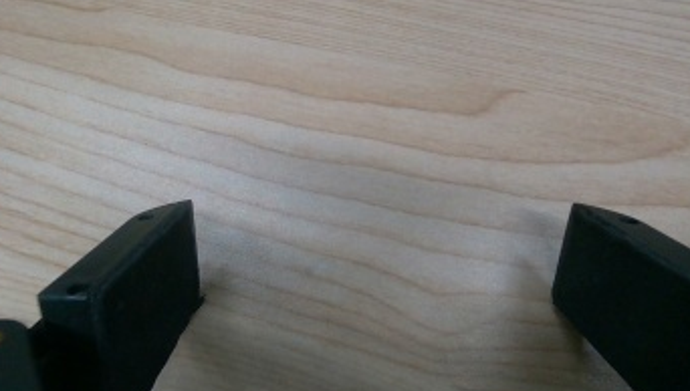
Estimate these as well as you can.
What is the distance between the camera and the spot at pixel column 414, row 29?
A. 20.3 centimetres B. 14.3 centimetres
B.
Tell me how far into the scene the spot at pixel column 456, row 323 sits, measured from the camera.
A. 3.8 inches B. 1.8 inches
A.
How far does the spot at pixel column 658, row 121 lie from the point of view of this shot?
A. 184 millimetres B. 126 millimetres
B.
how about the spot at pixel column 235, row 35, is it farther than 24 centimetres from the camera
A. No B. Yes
A.
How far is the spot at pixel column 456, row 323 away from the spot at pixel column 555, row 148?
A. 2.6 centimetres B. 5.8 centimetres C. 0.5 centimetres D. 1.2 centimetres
B.
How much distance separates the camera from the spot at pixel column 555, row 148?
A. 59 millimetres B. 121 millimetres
B.
